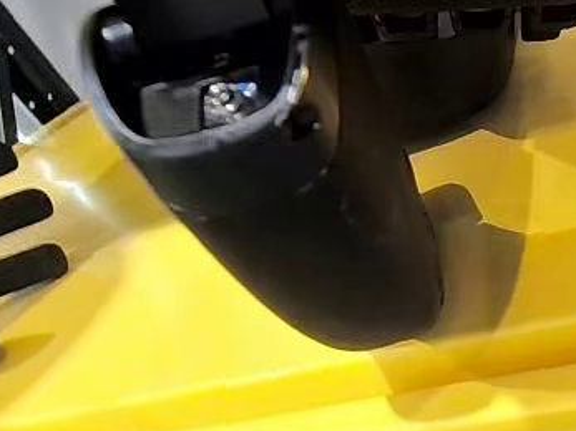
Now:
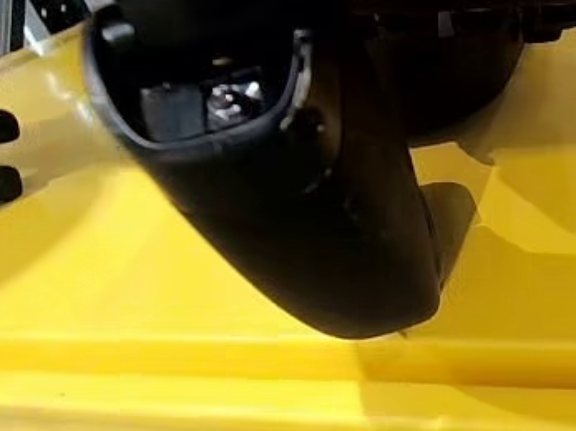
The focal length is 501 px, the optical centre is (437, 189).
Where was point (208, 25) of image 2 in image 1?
on the gripper
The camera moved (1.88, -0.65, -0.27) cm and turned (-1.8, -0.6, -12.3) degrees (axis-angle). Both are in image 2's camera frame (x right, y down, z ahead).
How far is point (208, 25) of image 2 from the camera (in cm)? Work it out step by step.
In image 1: it moves with the camera, so can't triangulate
Depth ~ 6.0 cm
